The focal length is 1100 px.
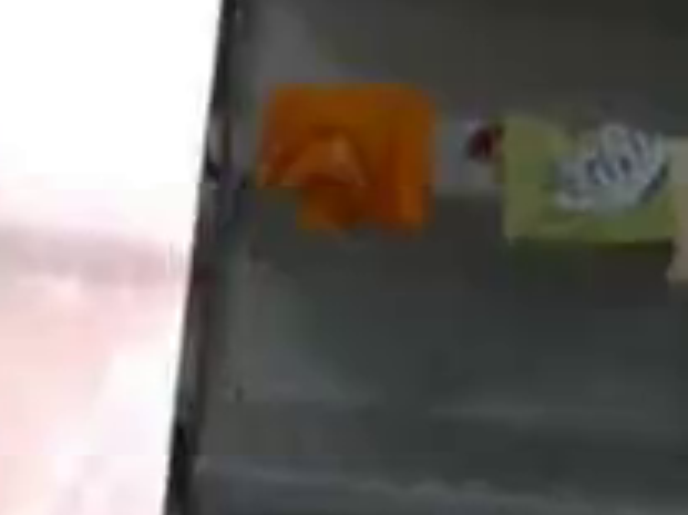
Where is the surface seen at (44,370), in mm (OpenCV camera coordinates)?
(-467, 178, 1692)

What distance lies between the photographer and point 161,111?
167.6 cm

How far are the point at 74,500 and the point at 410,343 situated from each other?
59.7 cm

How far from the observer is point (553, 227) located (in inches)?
46.11

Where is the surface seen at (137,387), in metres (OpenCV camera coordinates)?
(-0.322, 0.204, 1.695)

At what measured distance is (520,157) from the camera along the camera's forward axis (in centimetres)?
118.5

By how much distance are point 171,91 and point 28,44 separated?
0.23 m

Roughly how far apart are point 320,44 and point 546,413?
0.61m

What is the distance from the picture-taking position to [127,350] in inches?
66.43

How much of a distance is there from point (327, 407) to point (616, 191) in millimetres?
529

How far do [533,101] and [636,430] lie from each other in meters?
0.50

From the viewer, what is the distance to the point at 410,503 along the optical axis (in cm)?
117.2

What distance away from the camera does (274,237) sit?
60.02 inches

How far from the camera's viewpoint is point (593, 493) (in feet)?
4.13

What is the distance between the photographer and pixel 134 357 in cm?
168.8

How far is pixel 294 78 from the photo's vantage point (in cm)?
154.7

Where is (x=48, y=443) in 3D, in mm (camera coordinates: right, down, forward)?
(-466, 293, 1697)
